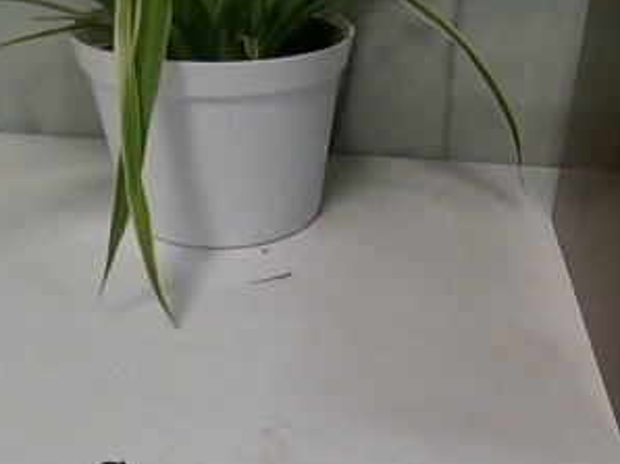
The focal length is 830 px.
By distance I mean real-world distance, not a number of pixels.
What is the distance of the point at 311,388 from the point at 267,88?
7.29 inches

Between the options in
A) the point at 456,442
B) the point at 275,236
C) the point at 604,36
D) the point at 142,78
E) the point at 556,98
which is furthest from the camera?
the point at 556,98

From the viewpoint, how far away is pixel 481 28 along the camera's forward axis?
644 millimetres

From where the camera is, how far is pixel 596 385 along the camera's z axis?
0.43m

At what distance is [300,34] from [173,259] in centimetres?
18.0

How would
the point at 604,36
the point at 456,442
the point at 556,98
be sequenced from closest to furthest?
the point at 456,442 < the point at 604,36 < the point at 556,98

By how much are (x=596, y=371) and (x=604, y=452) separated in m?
0.07

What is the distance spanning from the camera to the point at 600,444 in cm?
38.9

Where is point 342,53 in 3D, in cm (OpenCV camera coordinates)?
(2.2, -11.3, 55.0)

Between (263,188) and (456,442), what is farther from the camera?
(263,188)

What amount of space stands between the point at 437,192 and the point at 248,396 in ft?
0.96

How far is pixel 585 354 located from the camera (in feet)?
1.51

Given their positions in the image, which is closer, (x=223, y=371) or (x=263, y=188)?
(x=223, y=371)

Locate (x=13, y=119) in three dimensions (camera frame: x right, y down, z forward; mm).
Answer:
(-249, -93, 746)

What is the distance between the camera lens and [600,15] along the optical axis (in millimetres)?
521

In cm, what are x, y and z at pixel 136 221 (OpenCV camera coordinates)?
(-9.0, -0.4, 44.7)

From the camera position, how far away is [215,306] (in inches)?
19.87

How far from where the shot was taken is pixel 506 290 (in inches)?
20.75

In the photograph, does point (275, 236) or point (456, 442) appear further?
point (275, 236)

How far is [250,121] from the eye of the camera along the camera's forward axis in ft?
1.71

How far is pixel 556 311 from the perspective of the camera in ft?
1.66

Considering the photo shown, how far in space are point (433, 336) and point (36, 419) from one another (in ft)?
0.72

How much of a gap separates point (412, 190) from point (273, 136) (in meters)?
0.17
